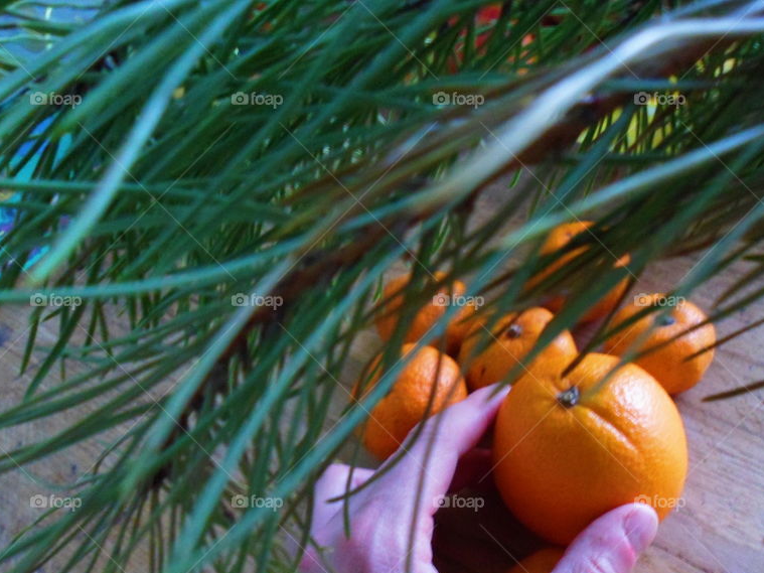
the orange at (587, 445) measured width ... 78 millimeters
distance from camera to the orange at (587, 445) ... 411 millimeters
